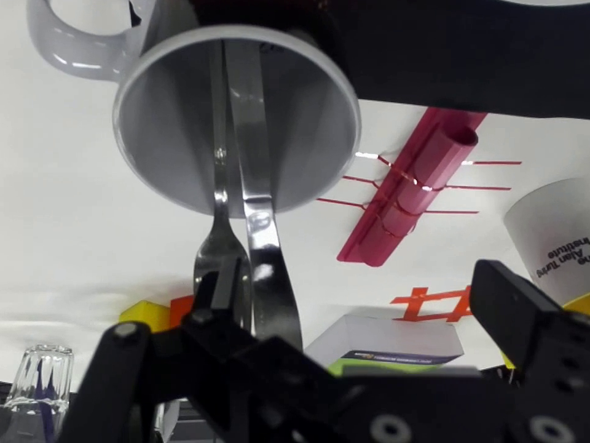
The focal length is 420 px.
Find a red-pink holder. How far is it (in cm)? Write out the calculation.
Pixel: (408, 191)
Endpoints: (388, 171), (432, 200)
Size in the image = √((432 − 388)² + (200 − 171)²) = 53 px
Real size ≈ 3.9 cm
Depth = focal length × real size ÷ size in the image = 420 × 3.9 ÷ 53 = 30.9 cm
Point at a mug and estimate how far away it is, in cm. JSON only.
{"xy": [156, 123], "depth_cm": 16.6}
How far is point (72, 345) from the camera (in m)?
0.55
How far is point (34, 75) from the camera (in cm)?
23.8
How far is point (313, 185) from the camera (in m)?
0.17
